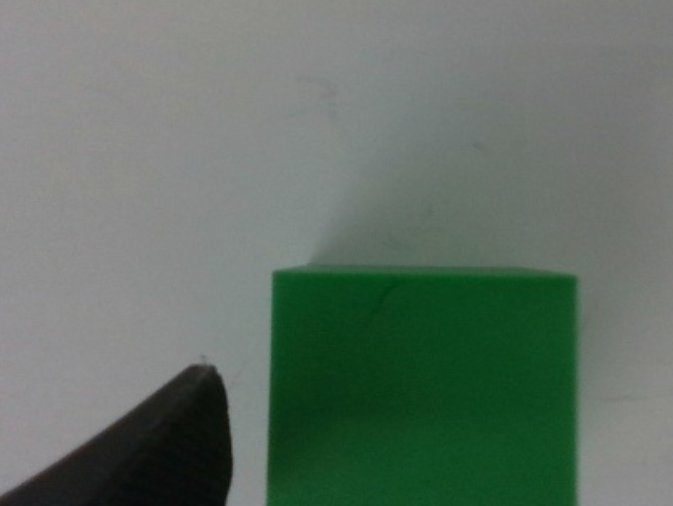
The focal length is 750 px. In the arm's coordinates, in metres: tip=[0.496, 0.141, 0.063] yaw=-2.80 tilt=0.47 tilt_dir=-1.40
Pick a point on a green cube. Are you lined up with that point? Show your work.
Green cube: at (424, 391)
Where the gripper would land: (452, 436)
Offset right in the image ≈ -0.005 m
Offset up in the image ≈ 0.007 m
Image right, in the arm's axes = (cos(yaw), sin(yaw)) = (cos(-2.80), sin(-2.80)) = (-0.942, -0.335)
Image up, in the arm's axes = (-sin(yaw), cos(yaw)) = (0.335, -0.942)
Move = offset right * image right + offset up * image up = -0.005 * (-0.942, -0.335) + 0.007 * (0.335, -0.942) = (0.007, -0.005) m
Goal = tip + move = (0.496, 0.141) + (0.007, -0.005) = (0.503, 0.136) m
Distance to move = sqrt(0.007^2 + (-0.005)^2) = 0.009 m
Lined up (within 0.02 m)? 0.009 < 0.02, so yes
